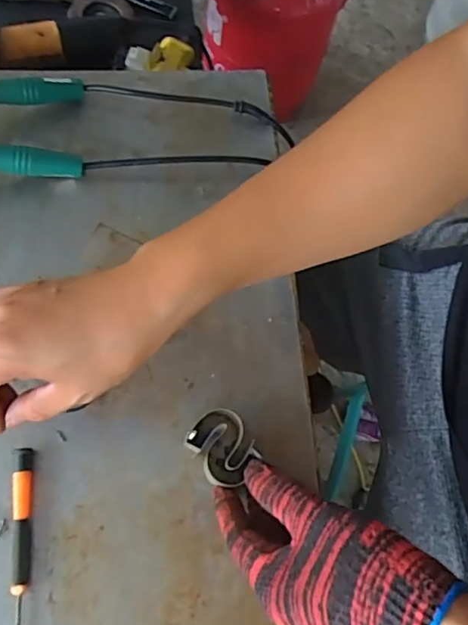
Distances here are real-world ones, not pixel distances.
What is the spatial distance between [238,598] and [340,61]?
5.065 ft

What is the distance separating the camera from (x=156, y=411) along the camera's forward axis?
445mm

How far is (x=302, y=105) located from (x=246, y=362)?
1.19m

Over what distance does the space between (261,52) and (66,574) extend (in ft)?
3.83

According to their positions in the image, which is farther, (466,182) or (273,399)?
(273,399)

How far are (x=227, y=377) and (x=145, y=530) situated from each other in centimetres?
13.1

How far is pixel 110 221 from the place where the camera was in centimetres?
50.3

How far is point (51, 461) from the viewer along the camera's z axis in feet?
1.40

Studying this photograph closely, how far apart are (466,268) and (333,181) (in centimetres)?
24.8

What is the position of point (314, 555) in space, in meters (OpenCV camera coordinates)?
(0.045, 0.137, 0.332)

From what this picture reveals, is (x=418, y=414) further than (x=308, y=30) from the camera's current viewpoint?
No

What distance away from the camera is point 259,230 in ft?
1.06

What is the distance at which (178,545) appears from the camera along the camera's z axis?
0.42 m

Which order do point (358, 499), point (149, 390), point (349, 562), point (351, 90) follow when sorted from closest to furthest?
point (349, 562), point (149, 390), point (358, 499), point (351, 90)

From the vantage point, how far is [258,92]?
56.8cm

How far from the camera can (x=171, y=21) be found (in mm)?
801

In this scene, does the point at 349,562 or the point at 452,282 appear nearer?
the point at 349,562

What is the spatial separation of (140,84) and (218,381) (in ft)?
1.03

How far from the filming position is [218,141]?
0.57 meters

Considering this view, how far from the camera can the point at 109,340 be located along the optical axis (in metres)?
0.31

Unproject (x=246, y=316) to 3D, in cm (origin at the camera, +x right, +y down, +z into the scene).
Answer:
(1.1, 0.3, 48.5)

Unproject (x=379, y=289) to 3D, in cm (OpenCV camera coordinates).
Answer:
(14.4, -2.4, 57.1)

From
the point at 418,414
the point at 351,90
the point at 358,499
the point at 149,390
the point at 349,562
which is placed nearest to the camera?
the point at 349,562
